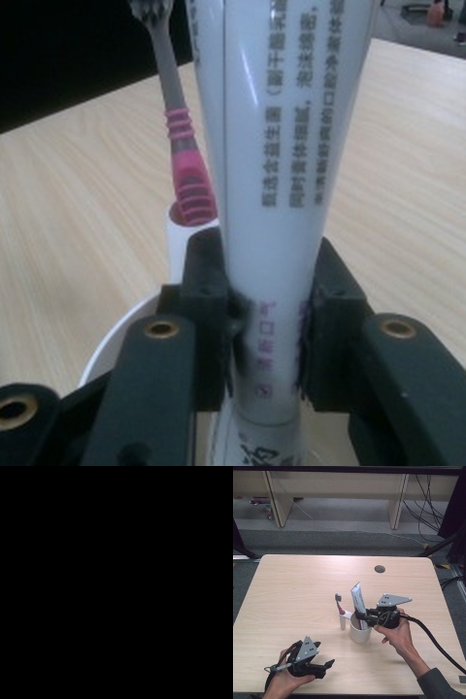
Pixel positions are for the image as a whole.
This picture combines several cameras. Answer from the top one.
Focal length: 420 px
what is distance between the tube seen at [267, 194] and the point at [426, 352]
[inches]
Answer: about 1.4 in
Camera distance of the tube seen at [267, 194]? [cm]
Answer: about 6.6 cm
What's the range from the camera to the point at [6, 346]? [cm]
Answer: about 23.8 cm
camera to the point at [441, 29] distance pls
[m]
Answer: about 2.312 m
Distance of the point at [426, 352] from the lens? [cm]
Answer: about 6.6 cm
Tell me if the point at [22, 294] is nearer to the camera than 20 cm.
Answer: no
